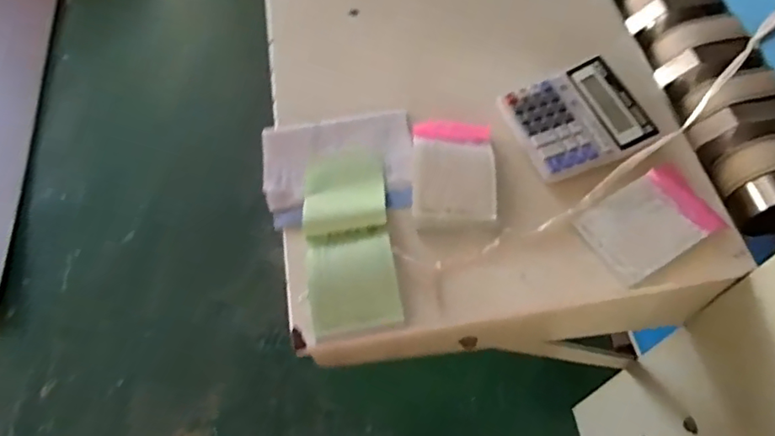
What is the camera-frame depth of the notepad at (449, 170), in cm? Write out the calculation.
Edge pixels: (453, 121), (453, 221)
Actual span across the line of sight ≈ 13.2 cm
Apparent span = 221 - 121 = 100 px
Focal length ≈ 540 px
Distance = focal length * actual span / apparent span = 540 * 13.2 / 100 = 71.3 cm
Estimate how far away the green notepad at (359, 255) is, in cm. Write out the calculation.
Edge pixels: (335, 154), (358, 330)
Actual span across the line of sight ≈ 22.6 cm
Apparent span = sqrt((358 - 335)^2 + (330 - 154)^2) = 177 px
Distance = focal length * actual span / apparent span = 540 * 22.6 / 177 = 68.9 cm
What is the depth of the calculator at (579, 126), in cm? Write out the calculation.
Edge pixels: (521, 143), (632, 96)
Actual span across the line of sight ≈ 16.4 cm
Apparent span = sqrt((632 - 521)^2 + (143 - 96)^2) = 121 px
Distance = focal length * actual span / apparent span = 540 * 16.4 / 121 = 73.2 cm
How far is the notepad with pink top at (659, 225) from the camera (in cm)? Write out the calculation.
Edge pixels: (597, 255), (694, 192)
Actual span across the line of sight ≈ 14.2 cm
Apparent span = sqrt((694 - 597)^2 + (255 - 192)^2) = 116 px
Distance = focal length * actual span / apparent span = 540 * 14.2 / 116 = 66.1 cm
